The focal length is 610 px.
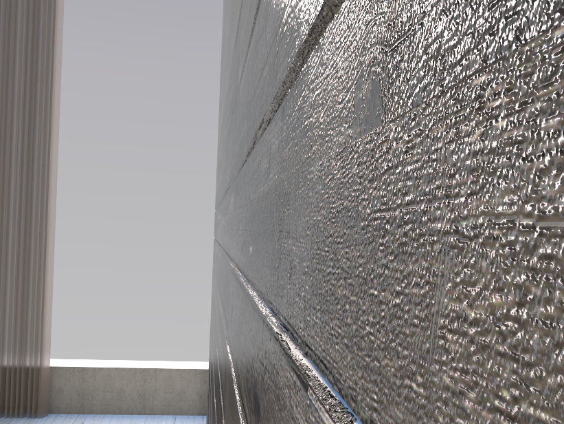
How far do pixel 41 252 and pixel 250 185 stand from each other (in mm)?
2946

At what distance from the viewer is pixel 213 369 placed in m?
1.83

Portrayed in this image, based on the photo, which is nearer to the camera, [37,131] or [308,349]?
[308,349]

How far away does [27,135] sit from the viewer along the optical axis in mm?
3219

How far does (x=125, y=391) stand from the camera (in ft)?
10.9

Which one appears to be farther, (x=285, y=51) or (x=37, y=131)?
(x=37, y=131)

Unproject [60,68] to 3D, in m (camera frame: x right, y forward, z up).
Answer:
(-1.20, 3.29, 0.77)

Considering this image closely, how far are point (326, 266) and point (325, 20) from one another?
10cm

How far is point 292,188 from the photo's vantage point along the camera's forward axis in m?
0.29

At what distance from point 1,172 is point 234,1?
239cm

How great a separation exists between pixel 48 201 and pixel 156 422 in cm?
132

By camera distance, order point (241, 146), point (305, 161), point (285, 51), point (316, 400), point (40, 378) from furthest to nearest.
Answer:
point (40, 378), point (241, 146), point (285, 51), point (305, 161), point (316, 400)

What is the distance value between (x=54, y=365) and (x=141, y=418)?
57cm

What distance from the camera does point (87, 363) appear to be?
11.2 feet

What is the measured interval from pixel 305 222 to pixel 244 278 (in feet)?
1.36

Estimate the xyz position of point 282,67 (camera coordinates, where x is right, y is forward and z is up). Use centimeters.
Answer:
(0, 35, 8)

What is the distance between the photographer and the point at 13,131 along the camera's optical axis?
323cm

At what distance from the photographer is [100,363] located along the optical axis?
341 centimetres

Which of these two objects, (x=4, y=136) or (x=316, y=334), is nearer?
(x=316, y=334)

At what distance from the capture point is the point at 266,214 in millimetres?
403

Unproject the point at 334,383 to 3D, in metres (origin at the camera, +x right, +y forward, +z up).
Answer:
(0.02, 0.20, -0.06)

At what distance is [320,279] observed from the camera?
8.2 inches

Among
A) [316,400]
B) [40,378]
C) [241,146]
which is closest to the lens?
[316,400]
